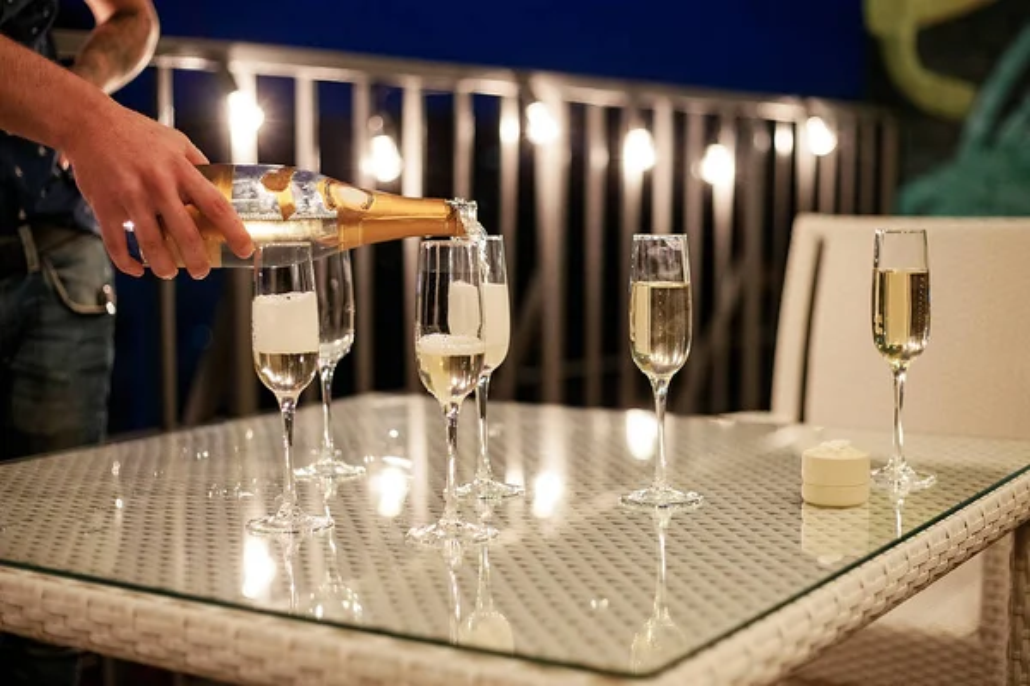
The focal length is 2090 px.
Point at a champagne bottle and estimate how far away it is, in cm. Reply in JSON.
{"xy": [318, 213], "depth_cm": 175.8}
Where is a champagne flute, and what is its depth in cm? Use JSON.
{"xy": [448, 361], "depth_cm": 152.0}
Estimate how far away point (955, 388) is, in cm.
225.4
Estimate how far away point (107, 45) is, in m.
2.275
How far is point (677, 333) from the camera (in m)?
1.632
